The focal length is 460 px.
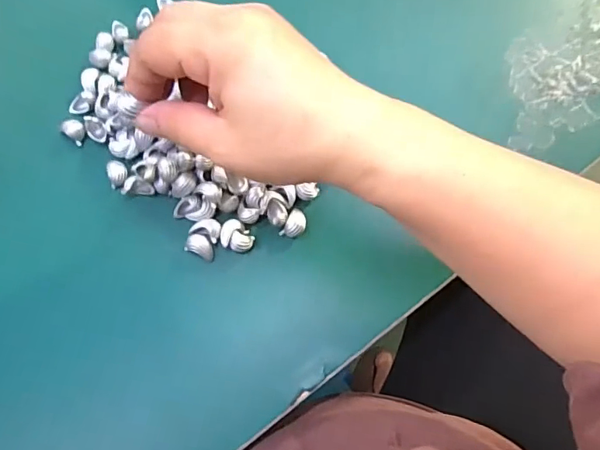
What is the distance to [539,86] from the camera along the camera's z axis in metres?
0.33

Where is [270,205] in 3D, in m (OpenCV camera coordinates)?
(-0.019, -0.012, 0.299)

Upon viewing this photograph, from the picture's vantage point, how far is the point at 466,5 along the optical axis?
354mm

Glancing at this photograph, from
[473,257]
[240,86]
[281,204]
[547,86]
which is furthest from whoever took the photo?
[547,86]

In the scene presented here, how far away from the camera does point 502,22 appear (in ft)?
1.14

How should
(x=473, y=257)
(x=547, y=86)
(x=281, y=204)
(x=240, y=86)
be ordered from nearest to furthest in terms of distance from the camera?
(x=240, y=86)
(x=473, y=257)
(x=281, y=204)
(x=547, y=86)

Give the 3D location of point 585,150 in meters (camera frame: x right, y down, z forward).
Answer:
(0.197, -0.051, 0.322)

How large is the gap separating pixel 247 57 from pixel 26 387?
0.33 meters

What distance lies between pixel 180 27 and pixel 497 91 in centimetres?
24.1

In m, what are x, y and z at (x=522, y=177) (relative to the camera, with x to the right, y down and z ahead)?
(0.094, -0.020, 0.197)

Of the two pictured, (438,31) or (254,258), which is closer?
(254,258)

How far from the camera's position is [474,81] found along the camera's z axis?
0.34m

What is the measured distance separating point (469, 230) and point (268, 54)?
0.11 m

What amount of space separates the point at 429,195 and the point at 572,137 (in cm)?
19.5

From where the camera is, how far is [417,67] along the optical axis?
1.109 feet

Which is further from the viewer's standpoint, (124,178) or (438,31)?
(438,31)

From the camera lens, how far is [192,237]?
29.3 centimetres

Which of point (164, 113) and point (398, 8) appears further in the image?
point (398, 8)

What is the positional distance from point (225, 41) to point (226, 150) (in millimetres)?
43

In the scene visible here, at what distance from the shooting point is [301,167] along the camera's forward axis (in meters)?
0.19

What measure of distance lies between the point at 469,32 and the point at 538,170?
189 millimetres

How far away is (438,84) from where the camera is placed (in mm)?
333

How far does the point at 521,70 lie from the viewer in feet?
1.10
